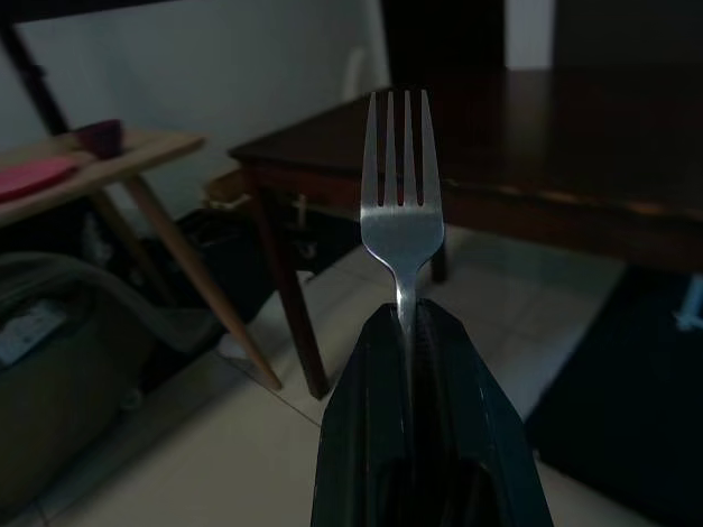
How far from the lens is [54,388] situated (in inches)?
35.75

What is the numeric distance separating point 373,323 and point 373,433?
1.05 inches

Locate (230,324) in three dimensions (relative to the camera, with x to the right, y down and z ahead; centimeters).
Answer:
(-27.1, 13.6, 102.4)

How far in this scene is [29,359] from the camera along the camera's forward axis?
86.2 centimetres

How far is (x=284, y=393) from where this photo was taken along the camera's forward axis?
1.12m

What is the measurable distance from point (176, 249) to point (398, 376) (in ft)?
3.08

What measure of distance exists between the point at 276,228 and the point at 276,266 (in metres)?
0.08

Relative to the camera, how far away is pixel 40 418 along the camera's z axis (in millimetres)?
911

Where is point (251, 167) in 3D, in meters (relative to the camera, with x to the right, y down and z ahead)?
(-0.180, -0.174, 0.820)

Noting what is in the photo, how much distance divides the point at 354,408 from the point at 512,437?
0.082ft

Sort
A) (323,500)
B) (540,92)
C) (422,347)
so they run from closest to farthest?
1. (323,500)
2. (422,347)
3. (540,92)

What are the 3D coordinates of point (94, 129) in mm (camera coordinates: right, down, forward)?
(-475, -248, 838)

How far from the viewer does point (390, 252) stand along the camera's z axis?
115mm

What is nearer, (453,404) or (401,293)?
(453,404)

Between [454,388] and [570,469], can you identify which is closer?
[454,388]

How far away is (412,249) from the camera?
0.378 feet

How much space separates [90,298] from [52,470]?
1.224 feet

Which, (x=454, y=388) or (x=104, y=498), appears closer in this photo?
(x=454, y=388)

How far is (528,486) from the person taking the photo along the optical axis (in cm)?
6.6

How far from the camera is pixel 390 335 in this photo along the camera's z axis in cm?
8.7

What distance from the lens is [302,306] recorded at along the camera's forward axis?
0.96 metres

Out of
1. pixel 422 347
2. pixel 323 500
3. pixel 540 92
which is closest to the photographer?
pixel 323 500

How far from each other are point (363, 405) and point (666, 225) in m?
0.41
